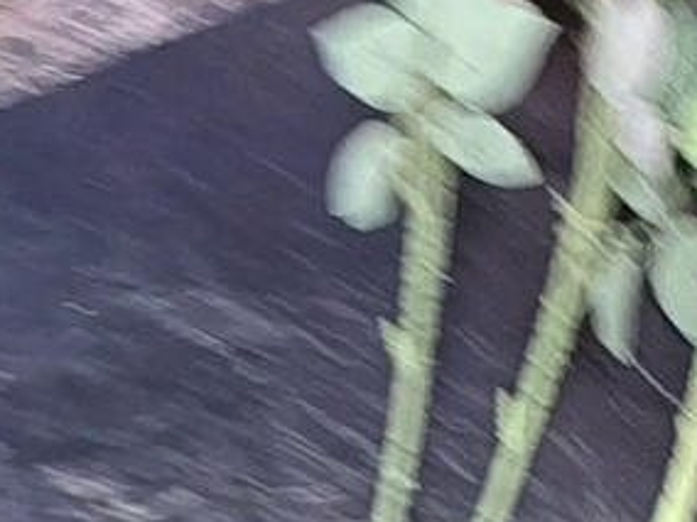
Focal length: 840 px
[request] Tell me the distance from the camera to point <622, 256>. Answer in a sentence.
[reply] I'd say 10.3in.
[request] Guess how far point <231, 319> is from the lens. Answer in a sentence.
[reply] It's about 11.4in away.
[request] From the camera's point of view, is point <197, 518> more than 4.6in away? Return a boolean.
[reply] true
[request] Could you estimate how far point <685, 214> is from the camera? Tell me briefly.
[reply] About 10.7in from the camera.
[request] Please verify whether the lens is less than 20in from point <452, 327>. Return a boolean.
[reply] true
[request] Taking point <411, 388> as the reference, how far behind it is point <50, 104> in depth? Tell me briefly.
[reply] By about 2.1in.
